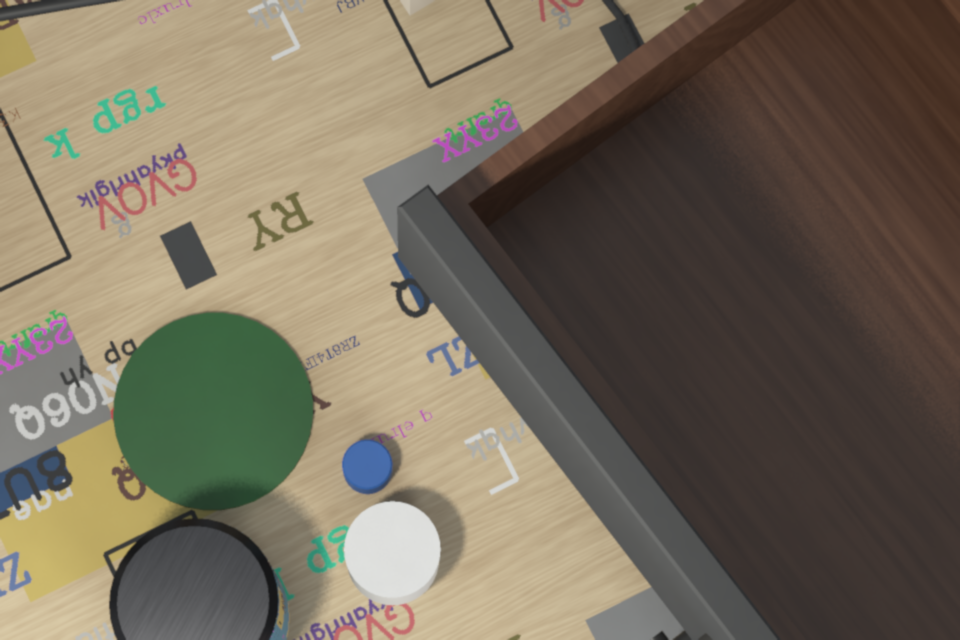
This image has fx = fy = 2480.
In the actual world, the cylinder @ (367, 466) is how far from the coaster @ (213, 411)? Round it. About 0.08 m apart.
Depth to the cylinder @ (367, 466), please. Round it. It's 1.18 m away.
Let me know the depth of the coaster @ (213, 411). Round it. Around 1.20 m.
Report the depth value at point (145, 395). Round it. Maybe 1.20 m.
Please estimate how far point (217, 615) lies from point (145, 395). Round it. About 0.16 m, straight-line.
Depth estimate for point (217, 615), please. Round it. The depth is 1.08 m.
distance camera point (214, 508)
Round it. Maybe 1.20 m.
